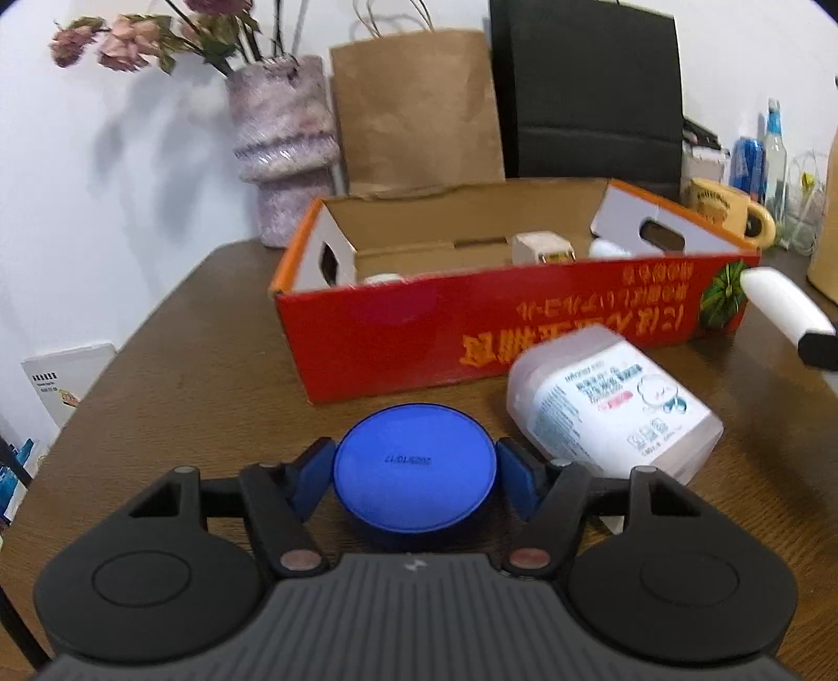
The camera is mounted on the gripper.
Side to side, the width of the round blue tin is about 6.2 cm.
